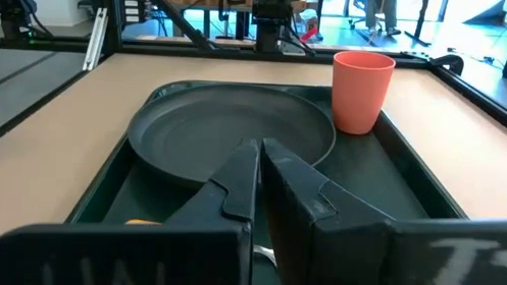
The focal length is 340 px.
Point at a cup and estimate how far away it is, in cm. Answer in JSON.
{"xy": [354, 76], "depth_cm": 44.1}
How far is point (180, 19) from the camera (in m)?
0.744
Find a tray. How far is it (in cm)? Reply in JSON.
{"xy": [372, 164], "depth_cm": 40.5}
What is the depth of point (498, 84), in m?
3.068
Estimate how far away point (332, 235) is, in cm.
5.6
